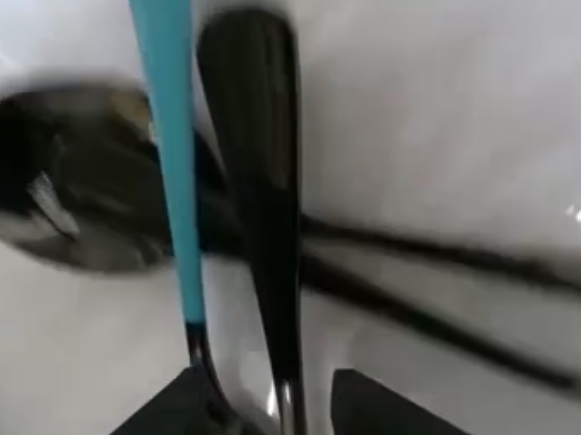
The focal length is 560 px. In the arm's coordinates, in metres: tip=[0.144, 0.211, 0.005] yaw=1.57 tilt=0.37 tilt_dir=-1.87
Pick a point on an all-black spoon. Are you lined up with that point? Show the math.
All-black spoon: pixel (252, 173)
Going straight down, the gripper lands at: (279, 382)
Offset right in the picture ≈ -0.004 m
Offset up in the picture ≈ 0.042 m
Picture right, in the arm's axes = (cos(yaw), sin(yaw)) = (cos(1.57), sin(1.57)) = (0.001, 1.000)
Picture up, in the arm's axes = (-sin(yaw), cos(yaw)) = (-1.000, 0.001)
Move = offset right · picture right + offset up · picture up = -0.004 · (0.001, 1.000) + 0.042 · (-1.000, 0.001) = (-0.042, -0.004) m
Goal = tip + move = (0.144, 0.211) + (-0.042, -0.004) = (0.102, 0.207) m
Length of the move = √((-0.042)² + (-0.004)²) = 0.042 m
Lined up (within 0.02 m)? 0.042 ≥ 0.02, so no
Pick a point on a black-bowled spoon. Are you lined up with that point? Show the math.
Black-bowled spoon: pixel (55, 173)
Going straight down, the gripper lands at: (279, 382)
Offset right in the picture ≈ -0.046 m
Offset up in the picture ≈ 0.042 m
Picture right, in the arm's axes = (cos(yaw), sin(yaw)) = (cos(1.57), sin(1.57)) = (0.001, 1.000)
Picture up, in the arm's axes = (-sin(yaw), cos(yaw)) = (-1.000, 0.001)
Move = offset right · picture right + offset up · picture up = -0.046 · (0.001, 1.000) + 0.042 · (-1.000, 0.001) = (-0.042, -0.046) m
Goal = tip + move = (0.144, 0.211) + (-0.042, -0.046) = (0.102, 0.165) m
Length of the move = √((-0.042)² + (-0.046)²) = 0.062 m
Lined up (within 0.02 m)? 0.062 ≥ 0.02, so no
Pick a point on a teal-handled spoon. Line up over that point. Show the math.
Teal-handled spoon: pixel (178, 188)
Going straight down, the gripper lands at: (279, 382)
Offset right in the picture ≈ -0.017 m
Offset up in the picture ≈ 0.039 m
Picture right, in the arm's axes = (cos(yaw), sin(yaw)) = (cos(1.57), sin(1.57)) = (0.001, 1.000)
Picture up, in the arm's axes = (-sin(yaw), cos(yaw)) = (-1.000, 0.001)
Move = offset right · picture right + offset up · picture up = -0.017 · (0.001, 1.000) + 0.039 · (-1.000, 0.001) = (-0.039, -0.017) m
Goal = tip + move = (0.144, 0.211) + (-0.039, -0.017) = (0.105, 0.194) m
Length of the move = √((-0.039)² + (-0.017)²) = 0.043 m
Lined up already (within 0.02 m)? 0.043 ≥ 0.02, so no
